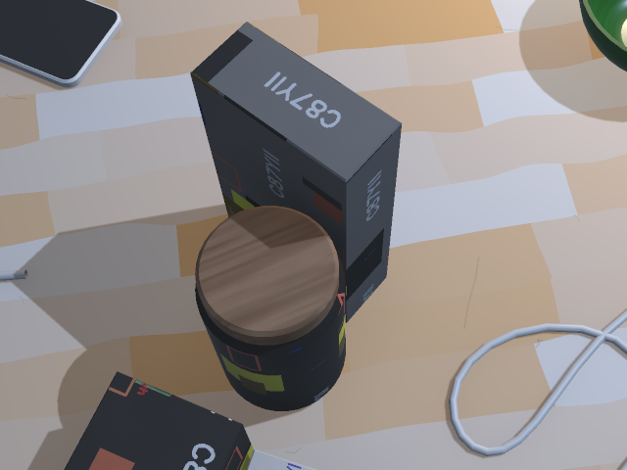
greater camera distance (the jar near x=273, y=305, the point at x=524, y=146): The point at x=524, y=146
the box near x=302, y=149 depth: 36.7 cm
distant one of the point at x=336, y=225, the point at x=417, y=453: The point at x=417, y=453
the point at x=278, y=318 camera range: 38.1 cm
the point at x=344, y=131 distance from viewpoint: 37.0 cm
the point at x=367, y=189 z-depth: 38.9 cm
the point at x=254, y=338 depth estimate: 38.2 cm
